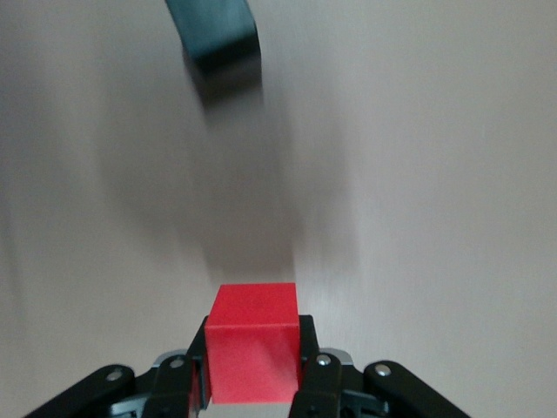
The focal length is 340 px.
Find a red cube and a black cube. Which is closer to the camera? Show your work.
Red cube: at (254, 347), depth ≈ 11.7 cm
Black cube: at (221, 39), depth ≈ 14.6 cm
Compare the depths: 11.7 < 14.6
Answer: red cube
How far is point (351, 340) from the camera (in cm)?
19.9
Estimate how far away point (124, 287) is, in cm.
19.7
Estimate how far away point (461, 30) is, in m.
0.180
